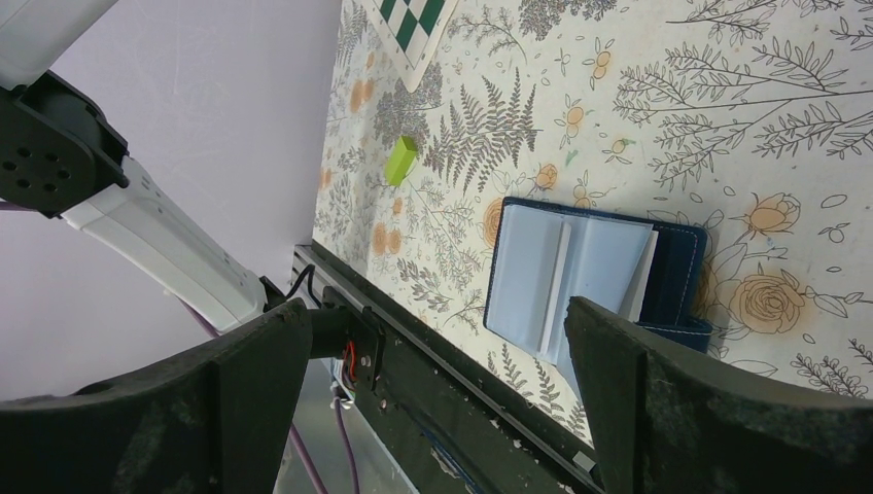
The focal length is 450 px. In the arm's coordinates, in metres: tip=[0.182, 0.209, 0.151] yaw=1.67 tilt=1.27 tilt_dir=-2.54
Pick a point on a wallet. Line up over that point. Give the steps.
Wallet: at (620, 259)
Spot straight below the gripper: (653, 305)
Gap right in the picture: about -0.015 m
Gap up in the picture: about 0.023 m
Picture right, in the arm's axes = (cos(yaw), sin(yaw)) = (cos(1.67), sin(1.67)) = (-0.099, 0.995)
Picture up, in the arm's axes = (-sin(yaw), cos(yaw)) = (-0.995, -0.099)
Move = gap right * picture right + gap up * picture up = -0.015 * (-0.099, 0.995) + 0.023 * (-0.995, -0.099) = (-0.021, -0.017) m
Goal = tip + move = (0.182, 0.209) + (-0.021, -0.017) = (0.161, 0.192) m
Distance to move = sqrt((-0.021)^2 + (-0.017)^2) = 0.027 m
Lined up before moving (within 0.02 m)? 0.027 >= 0.02, so no
